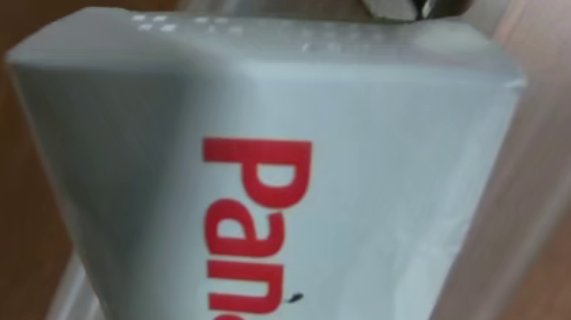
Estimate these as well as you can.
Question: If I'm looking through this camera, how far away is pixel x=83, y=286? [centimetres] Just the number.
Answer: 26

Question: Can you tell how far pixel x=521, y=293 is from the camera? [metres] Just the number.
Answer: 0.25

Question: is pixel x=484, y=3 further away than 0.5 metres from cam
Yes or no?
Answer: No

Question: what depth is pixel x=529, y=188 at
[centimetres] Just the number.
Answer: 24

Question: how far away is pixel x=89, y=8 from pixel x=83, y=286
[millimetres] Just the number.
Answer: 163

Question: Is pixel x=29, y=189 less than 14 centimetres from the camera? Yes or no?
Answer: No

